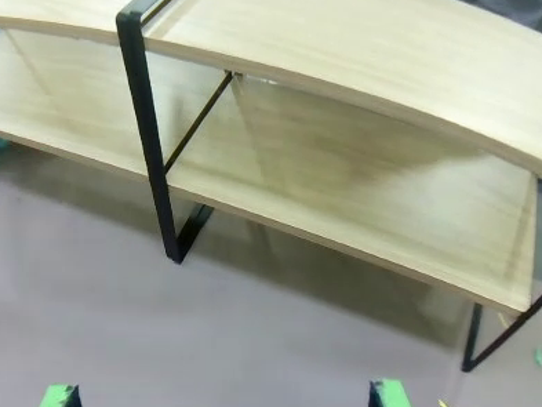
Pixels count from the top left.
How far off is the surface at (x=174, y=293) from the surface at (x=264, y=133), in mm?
227 mm
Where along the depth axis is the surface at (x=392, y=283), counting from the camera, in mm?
635 mm
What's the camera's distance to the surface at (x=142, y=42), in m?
0.369 m
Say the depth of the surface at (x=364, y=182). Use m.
0.524 m
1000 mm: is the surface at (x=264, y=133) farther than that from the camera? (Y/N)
N
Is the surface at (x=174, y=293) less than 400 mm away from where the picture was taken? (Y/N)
N
